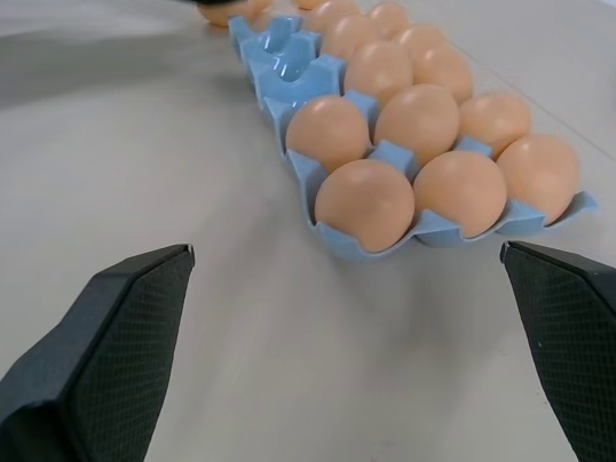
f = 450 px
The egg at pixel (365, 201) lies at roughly 0.179 m from the camera.
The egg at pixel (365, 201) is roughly 0.040 m across.
